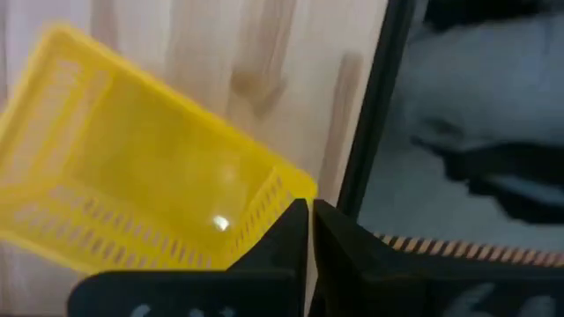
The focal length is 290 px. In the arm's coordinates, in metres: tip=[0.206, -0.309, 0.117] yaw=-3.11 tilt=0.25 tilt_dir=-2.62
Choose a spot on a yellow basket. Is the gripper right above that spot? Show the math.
Yellow basket: pixel (142, 188)
Going straight down, the gripper lands at: (264, 152)
Offset right in the image ≈ -0.092 m
Offset up in the image ≈ -0.024 m
Image right, in the arm's axes = (cos(yaw), sin(yaw)) = (cos(-3.11), sin(-3.11)) = (-1.000, -0.032)
Image up, in the arm's axes = (-sin(yaw), cos(yaw)) = (0.032, -1.000)
Move = offset right × image right + offset up × image up = -0.092 × (-1.000, -0.032) + (-0.024) × (0.032, -1.000) = (0.091, 0.027) m
Target = tip + move = (0.206, -0.309) + (0.091, 0.027) = (0.297, -0.282) m
Distance to move = √(0.091² + 0.027²) = 0.095 m
Lined up (within 0.02 m)? 0.095 ≥ 0.02, so no
